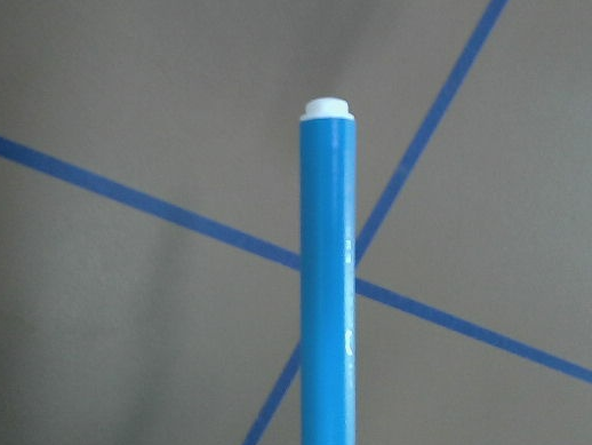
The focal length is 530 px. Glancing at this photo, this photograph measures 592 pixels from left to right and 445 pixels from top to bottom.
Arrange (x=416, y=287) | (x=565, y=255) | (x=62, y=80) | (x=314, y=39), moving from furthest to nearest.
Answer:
(x=565, y=255) → (x=416, y=287) → (x=314, y=39) → (x=62, y=80)

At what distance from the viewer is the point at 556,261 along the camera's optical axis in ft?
1.240

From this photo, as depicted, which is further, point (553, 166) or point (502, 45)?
point (553, 166)

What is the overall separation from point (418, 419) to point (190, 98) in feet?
0.897

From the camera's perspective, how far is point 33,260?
0.923 ft

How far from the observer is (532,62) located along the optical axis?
12.96 inches

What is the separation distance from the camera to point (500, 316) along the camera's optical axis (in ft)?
1.240

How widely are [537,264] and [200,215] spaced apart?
237mm

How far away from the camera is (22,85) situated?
25.5 cm

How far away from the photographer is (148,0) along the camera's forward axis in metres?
0.260

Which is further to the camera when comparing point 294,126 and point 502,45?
point 502,45

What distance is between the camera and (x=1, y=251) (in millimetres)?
276

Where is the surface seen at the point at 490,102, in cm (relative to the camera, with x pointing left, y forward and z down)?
(-12.0, 32.9, -7.4)

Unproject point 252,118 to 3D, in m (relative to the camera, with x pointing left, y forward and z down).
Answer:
(0.024, 0.291, -0.058)

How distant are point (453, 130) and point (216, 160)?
146 mm

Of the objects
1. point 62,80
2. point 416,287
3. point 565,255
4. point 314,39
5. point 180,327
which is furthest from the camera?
point 565,255

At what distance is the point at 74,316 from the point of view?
29.7cm

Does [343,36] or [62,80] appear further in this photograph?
[343,36]

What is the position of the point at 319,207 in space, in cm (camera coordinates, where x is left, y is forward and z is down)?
(-0.6, 14.1, -0.4)

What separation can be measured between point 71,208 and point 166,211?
0.050 m

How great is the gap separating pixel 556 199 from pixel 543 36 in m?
0.108

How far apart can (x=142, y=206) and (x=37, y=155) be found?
5.9 centimetres

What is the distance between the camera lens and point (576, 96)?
345 mm
